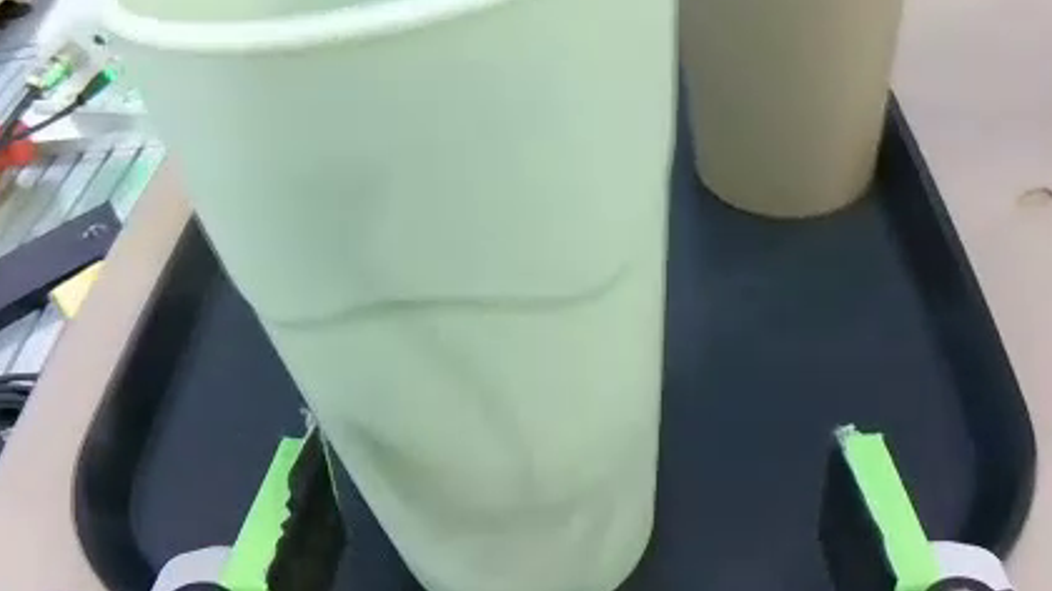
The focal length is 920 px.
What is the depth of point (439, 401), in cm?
14.0
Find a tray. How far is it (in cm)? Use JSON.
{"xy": [817, 324], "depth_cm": 26.2}
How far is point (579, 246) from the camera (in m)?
0.126
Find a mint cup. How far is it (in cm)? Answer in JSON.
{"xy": [394, 36], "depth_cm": 9.3}
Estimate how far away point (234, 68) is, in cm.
9.6
